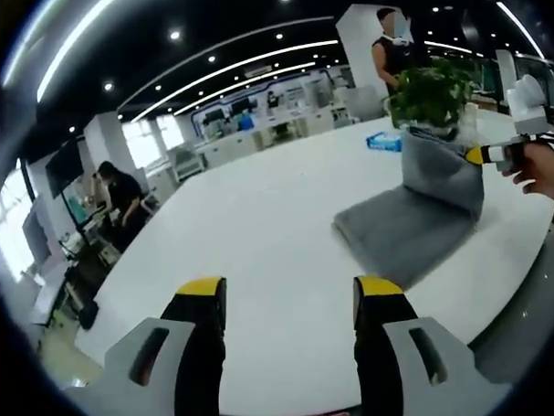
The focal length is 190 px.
1. How far is the white table @ (260, 222) from me, looking through this camera? A rough figure will do.
0.45 m, roughly.
2. How far is the spot at (358, 111) from me, looking through this camera? A rough figure will do.
2.15 m, roughly.
3. How far is the grey towel @ (408, 224) from me, looking through this camera? A rough figure will do.
0.27 m, roughly.
4. How far is the plant @ (431, 96) from me, looking through this camera? A rough figure will do.
0.39 m, roughly.
5. How far is the spot at (335, 105) from me, looking through this camera? A rough figure will do.
2.69 m, roughly.
6. How far is the spot at (193, 240) from me, looking through this camera? A rough figure will do.
0.48 m, roughly.
7. From this vantage point, how far off is the spot at (333, 178)? A rough figure will do.
Around 0.52 m.
